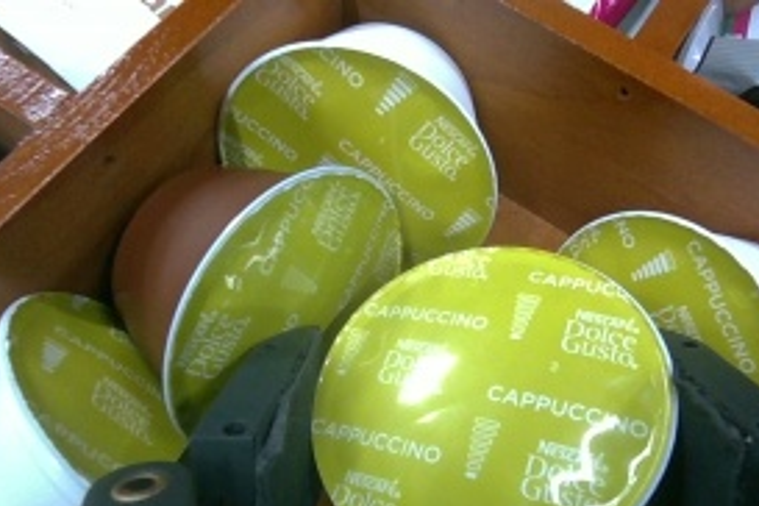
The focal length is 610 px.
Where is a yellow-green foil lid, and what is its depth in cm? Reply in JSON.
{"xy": [493, 426], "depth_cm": 7.3}
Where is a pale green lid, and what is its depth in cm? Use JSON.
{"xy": [304, 254], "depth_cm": 9.4}
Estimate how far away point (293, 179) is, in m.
0.087
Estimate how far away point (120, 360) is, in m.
0.096
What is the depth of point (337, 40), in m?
0.099
